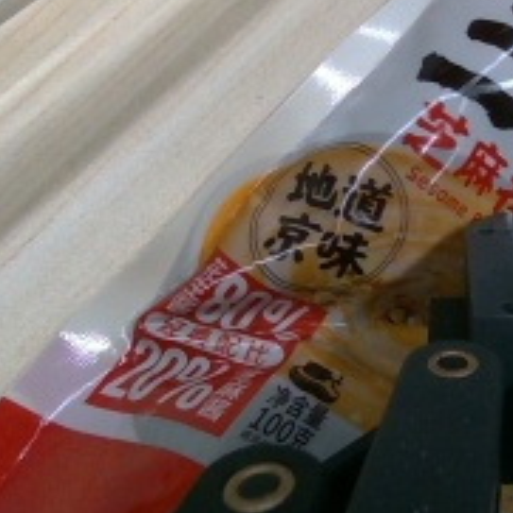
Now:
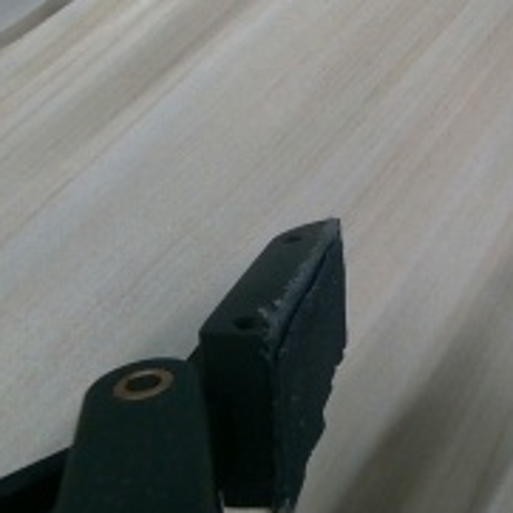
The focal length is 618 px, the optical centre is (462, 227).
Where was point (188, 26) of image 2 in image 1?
[56, 145]
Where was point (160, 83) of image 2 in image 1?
[5, 239]
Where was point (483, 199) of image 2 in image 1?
hidden
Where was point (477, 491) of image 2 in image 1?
out of view
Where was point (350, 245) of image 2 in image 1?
hidden
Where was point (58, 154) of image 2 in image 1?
out of view
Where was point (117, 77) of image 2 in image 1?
out of view
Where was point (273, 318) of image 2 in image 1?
on the gripper
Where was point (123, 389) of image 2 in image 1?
on the gripper
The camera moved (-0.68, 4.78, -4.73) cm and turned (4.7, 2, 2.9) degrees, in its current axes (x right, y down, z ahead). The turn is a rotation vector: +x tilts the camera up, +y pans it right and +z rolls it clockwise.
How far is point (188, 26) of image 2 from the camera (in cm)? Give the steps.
Match in image 1: (56, 145)
Lens distortion: small
Without the rotation = (56, 145) rotated by (-4.7, -2, -2.9) degrees = (25, 216)
Shift in y = 216 − 26 = 190 px
Pixels from centre = 216 − 227 = -11 px
Depth = (focal length × move down − pixels from centre × move ahead) / shift = (618 × 4.78 − (-11) × (-4.73)) / 190 = (2954.04 − 52.03) / 190 = 2902.01 / 190 = 15.3 cm
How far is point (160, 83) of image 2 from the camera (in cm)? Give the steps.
Match in image 1: (5, 239)
Lens distortion: too large to triangulate
Estimated depth ≈ 14.4 cm
